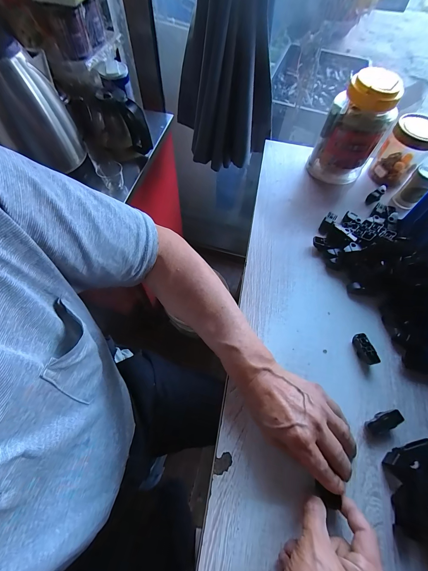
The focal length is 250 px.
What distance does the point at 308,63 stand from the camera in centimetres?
91.1

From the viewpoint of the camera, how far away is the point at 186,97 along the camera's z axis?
2.185 feet

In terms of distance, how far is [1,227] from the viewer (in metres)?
0.194

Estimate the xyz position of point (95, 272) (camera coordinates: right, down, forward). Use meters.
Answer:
(-0.132, -0.013, 0.279)

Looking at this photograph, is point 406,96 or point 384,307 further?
point 406,96

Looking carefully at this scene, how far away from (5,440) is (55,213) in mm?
193

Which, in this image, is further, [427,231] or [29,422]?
[427,231]

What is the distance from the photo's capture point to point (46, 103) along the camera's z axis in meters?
0.473

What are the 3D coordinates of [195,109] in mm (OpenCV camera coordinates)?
(-47, -447, 660)

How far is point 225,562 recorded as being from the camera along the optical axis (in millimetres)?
247

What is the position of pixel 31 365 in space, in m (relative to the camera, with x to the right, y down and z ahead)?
(-0.156, 0.070, 0.211)

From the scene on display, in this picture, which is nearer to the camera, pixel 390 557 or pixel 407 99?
pixel 390 557

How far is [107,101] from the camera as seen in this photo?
552 mm

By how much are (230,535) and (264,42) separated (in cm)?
73.3

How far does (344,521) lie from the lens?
0.865ft

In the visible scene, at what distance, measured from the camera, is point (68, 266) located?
254mm

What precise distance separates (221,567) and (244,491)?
7.0 cm

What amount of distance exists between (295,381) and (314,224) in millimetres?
322

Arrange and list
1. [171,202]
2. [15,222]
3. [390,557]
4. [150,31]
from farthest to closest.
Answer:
[171,202], [150,31], [390,557], [15,222]

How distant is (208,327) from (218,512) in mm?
212

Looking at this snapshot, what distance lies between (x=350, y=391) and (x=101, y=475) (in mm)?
351

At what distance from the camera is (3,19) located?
0.525m

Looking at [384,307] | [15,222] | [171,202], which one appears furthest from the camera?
[171,202]
